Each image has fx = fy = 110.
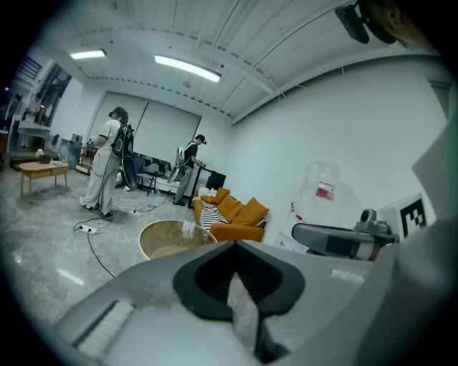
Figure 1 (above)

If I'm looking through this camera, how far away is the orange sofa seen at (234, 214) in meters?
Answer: The orange sofa seen at (234, 214) appears at a camera distance of 1.5 m.
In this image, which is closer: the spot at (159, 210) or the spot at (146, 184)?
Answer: Comparing the spot at (159, 210) and the spot at (146, 184), the smaller distance from the camera belongs to the spot at (159, 210).
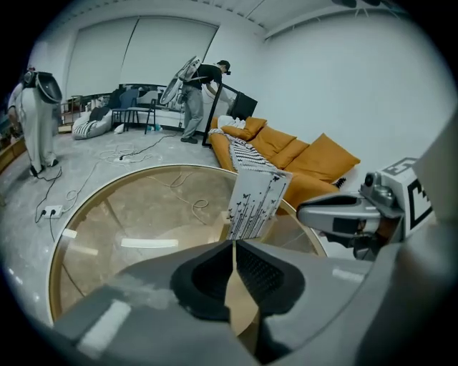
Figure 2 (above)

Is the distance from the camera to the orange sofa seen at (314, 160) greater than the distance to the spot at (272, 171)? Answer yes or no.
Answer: yes
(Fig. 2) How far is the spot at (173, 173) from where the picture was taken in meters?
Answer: The camera sees the spot at (173, 173) at a depth of 0.3 m.
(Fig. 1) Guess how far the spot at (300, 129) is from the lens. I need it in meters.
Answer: The depth of the spot at (300, 129) is 1.1 m.
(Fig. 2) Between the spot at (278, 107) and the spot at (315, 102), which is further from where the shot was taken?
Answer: From the camera's viewpoint, the farther of the spot at (315, 102) and the spot at (278, 107) is the spot at (278, 107).
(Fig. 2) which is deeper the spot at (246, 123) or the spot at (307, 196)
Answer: Comparing the spot at (307, 196) and the spot at (246, 123), the more distant object is the spot at (246, 123).
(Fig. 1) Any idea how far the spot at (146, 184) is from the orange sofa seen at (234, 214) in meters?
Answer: The distance from the spot at (146, 184) to the orange sofa seen at (234, 214) is 2.6 m.
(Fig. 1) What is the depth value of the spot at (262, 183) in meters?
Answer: The spot at (262, 183) is at a depth of 1.5 m.
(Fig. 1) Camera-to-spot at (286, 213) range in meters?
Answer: The camera depth at the spot at (286, 213) is 1.0 m.
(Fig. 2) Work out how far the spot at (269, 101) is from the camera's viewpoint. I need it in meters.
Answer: Relative to the camera, the spot at (269, 101) sits at a depth of 1.3 m.
